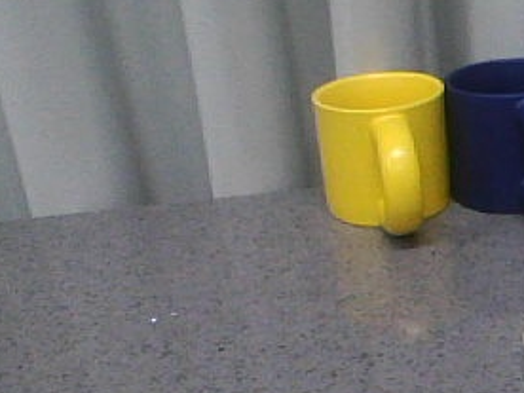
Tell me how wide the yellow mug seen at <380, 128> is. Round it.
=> Best guess: 8 centimetres.
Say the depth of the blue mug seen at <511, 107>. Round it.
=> Approximately 58 centimetres.
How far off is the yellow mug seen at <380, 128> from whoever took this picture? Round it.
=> Roughly 57 centimetres from the viewpoint.
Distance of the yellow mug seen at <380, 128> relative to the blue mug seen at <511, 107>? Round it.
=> Estimated: 8 centimetres.
